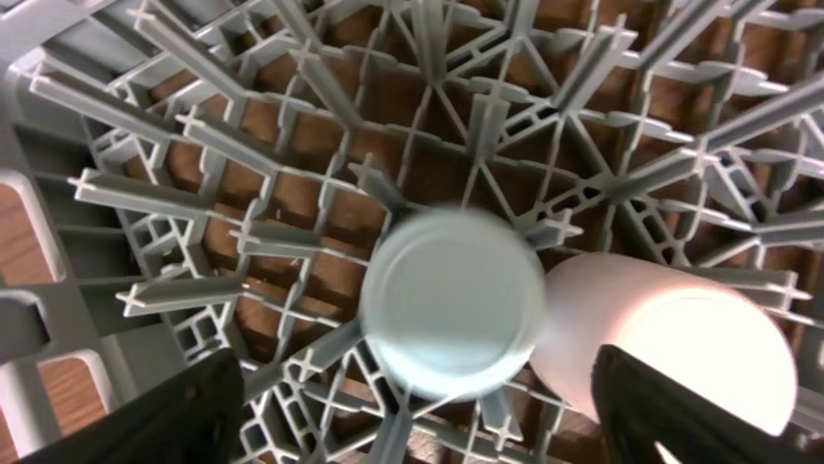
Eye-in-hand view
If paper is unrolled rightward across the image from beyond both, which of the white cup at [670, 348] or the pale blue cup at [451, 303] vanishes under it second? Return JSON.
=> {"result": "the white cup"}
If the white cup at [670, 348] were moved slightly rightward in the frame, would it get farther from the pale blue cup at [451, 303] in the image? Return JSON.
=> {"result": "yes"}
